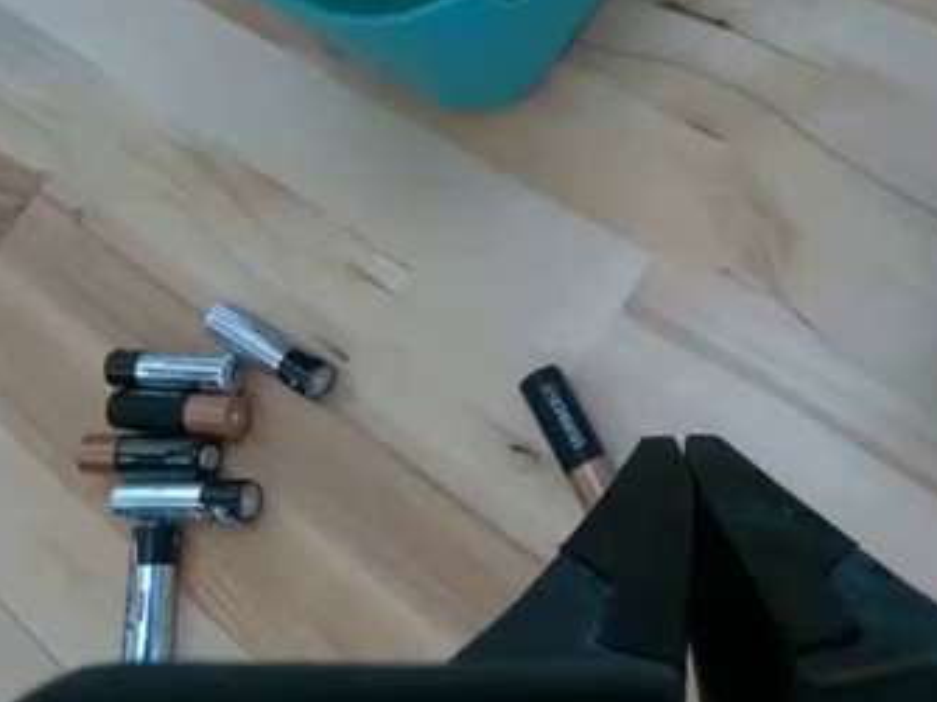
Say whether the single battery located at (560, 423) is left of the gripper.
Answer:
yes
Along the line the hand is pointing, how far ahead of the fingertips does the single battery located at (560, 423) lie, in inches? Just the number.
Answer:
5.6
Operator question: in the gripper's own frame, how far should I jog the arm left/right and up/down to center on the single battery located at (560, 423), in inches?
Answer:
0.7 left, then 2.5 down
